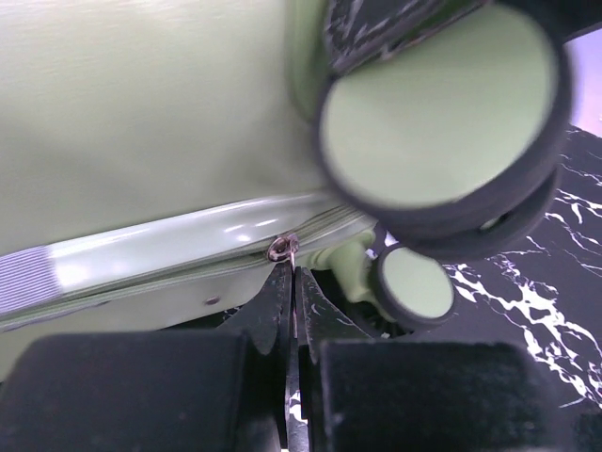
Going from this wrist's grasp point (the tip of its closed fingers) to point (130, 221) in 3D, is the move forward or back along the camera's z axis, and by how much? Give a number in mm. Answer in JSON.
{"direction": "back", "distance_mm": 35}

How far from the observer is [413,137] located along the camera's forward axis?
7.7 centimetres

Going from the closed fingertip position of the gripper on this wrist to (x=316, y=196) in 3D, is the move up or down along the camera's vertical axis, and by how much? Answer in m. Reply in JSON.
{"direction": "up", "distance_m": 0.032}

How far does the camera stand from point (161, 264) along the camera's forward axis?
0.401 feet

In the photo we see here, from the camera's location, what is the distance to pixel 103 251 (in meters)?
0.112

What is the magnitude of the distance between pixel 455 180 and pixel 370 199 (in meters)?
0.018

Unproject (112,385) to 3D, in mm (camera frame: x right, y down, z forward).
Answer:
(-16, 13, 31)

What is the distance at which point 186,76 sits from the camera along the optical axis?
0.092 m

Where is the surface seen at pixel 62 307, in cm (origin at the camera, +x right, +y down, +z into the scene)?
(-7.6, 2.5, 11.5)

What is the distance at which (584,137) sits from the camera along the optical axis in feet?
1.270

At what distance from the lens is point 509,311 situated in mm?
267

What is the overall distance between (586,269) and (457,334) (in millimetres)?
135

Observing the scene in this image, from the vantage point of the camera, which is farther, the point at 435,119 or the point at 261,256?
the point at 261,256

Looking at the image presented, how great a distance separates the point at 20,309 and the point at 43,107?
6.2cm

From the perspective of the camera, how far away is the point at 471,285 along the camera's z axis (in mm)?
276

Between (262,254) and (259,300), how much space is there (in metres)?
0.041

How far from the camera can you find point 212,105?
0.327 ft

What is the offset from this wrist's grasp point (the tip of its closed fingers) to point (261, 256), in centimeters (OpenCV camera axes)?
(-1.4, -0.9, -0.6)

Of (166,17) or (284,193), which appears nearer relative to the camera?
(166,17)

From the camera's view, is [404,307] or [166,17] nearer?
[166,17]

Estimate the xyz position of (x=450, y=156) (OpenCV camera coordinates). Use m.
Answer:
(0.029, -0.014, 0.072)

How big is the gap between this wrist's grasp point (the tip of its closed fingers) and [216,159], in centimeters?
6.0

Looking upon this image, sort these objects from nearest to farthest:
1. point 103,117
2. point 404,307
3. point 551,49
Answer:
1. point 551,49
2. point 103,117
3. point 404,307

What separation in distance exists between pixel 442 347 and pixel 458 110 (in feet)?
0.178

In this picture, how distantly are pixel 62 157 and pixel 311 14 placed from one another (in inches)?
2.94

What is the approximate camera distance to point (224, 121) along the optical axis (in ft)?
0.342

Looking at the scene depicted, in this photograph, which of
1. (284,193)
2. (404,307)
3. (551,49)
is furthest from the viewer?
(404,307)
